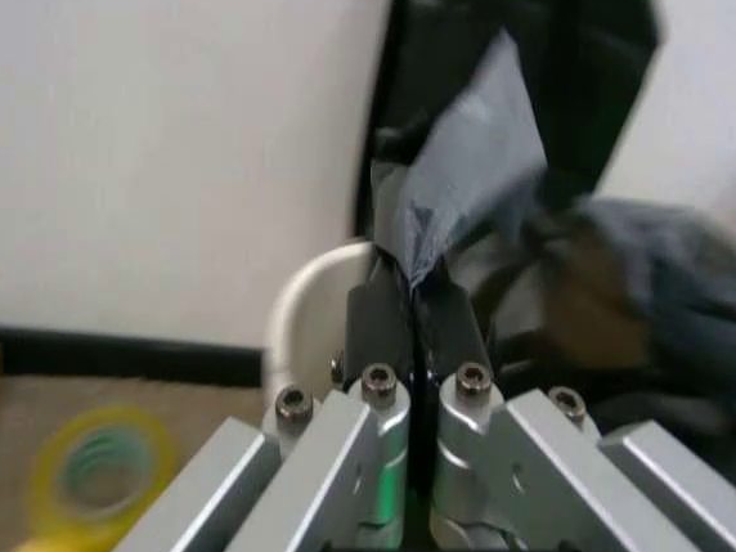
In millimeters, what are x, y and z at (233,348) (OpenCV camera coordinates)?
(-180, 73, 559)

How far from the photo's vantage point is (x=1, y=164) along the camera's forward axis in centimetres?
39.7

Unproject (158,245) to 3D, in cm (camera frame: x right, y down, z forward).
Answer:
(-23.7, -2.6, 47.2)

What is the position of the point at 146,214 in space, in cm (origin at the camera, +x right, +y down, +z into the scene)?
(-24.2, -5.0, 45.3)

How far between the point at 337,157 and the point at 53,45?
278 mm

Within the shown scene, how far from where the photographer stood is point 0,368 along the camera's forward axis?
1.582 feet

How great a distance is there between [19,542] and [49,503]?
40 millimetres

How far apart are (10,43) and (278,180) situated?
0.826 ft

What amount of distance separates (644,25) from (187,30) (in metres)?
0.467

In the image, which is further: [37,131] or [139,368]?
[139,368]

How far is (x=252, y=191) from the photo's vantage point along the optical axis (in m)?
0.474

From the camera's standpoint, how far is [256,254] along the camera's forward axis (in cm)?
50.9

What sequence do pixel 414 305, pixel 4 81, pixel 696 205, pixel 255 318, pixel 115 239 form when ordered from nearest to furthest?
pixel 414 305
pixel 4 81
pixel 115 239
pixel 255 318
pixel 696 205

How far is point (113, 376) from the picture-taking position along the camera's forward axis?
526 millimetres

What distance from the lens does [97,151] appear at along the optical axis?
41.4 centimetres

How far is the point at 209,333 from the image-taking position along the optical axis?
539mm

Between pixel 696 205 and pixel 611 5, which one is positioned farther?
pixel 696 205

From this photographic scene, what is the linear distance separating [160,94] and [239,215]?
0.124m

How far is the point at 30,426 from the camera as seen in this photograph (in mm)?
460

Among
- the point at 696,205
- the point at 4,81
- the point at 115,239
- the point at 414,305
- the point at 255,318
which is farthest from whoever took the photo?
the point at 696,205

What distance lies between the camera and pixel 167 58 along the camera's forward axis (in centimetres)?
39.8

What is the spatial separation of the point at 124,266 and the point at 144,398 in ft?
0.441

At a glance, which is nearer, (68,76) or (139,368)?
(68,76)
